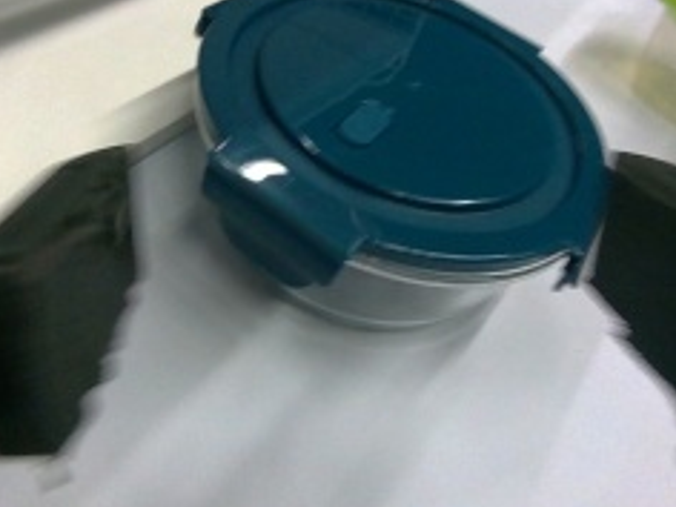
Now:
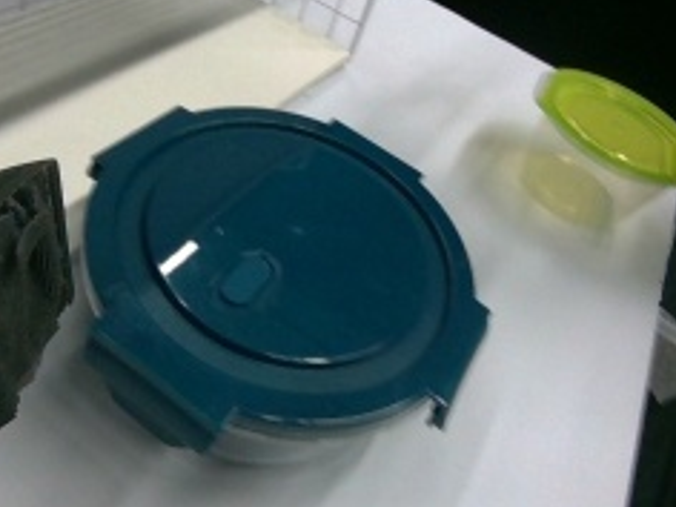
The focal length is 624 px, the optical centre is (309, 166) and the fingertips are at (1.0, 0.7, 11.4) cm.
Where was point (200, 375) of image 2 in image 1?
[321, 204]
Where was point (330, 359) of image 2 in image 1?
[455, 202]
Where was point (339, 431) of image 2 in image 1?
[467, 271]
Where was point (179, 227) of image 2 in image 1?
[292, 73]
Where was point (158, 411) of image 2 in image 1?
[278, 241]
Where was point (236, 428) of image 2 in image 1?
[359, 263]
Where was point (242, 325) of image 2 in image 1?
[361, 163]
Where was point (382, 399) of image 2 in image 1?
[512, 245]
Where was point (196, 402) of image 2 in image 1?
[318, 228]
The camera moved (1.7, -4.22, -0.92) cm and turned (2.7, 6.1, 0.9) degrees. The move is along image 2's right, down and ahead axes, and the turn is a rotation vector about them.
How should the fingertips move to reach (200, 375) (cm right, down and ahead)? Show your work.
Match in image 1: (321, 204)
Lens distortion: small
Without the rotation = (321, 204) rotated by (-2.7, -6.1, -0.9) degrees = (255, 234)
Shift in y = 234 - 375 = -141 px
Pixels from centre = 234 - 166 = 68 px
Depth = (focal length * move down - pixels from centre * move ahead) / shift = (624 * (-4.22) - 68 * (-0.92)) / (-141) = (-2633.28 - (-62.56)) / (-141) = -2570.72 / (-141) = 18.2 cm
Right of the camera = (x - centre x) * depth / focal length = (200 - 309) * 18.2 / 624 = -3.2 cm
Down from the camera = (y - centre y) * depth / focal length = (375 - 166) * 18.2 / 624 = 6.1 cm
Offset = (right, down, depth) - fingertips = (-3.2, 6.1, 18.2) - (1.0, 0.7, 11.4) = (-4.2, 5.4, 6.8) cm
Between the fingers? no
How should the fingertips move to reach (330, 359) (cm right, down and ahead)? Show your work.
Match in image 1: (455, 202)
Lens distortion: small
Without the rotation = (455, 202) rotated by (-2.7, -6.1, -0.9) degrees = (388, 229)
Shift in y = 229 - 359 = -130 px
Pixels from centre = 229 - 166 = 63 px
Depth = (focal length * move down - pixels from centre * move ahead) / shift = (624 * (-4.22) - 63 * (-0.92)) / (-130) = (-2633.28 - (-57.96)) / (-130) = -2575.32 / (-130) = 19.8 cm
Right of the camera = (x - centre x) * depth / focal length = (330 - 309) * 19.8 / 624 = 0.7 cm
Down from the camera = (y - centre y) * depth / focal length = (359 - 166) * 19.8 / 624 = 6.1 cm
Offset = (right, down, depth) - fingertips = (0.7, 6.1, 19.8) - (1.0, 0.7, 11.4) = (-0.3, 5.4, 8.4) cm
Between the fingers? no
